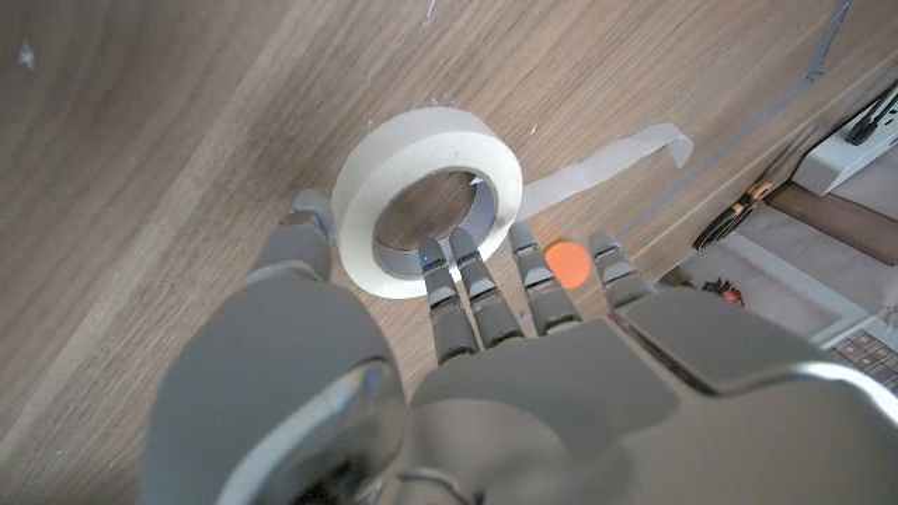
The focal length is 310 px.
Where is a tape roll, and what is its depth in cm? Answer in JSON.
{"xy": [435, 139], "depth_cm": 14.6}
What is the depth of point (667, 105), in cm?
24.0
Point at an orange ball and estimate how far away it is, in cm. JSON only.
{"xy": [566, 254], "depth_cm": 30.5}
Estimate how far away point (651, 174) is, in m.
0.301
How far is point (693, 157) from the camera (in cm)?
31.2
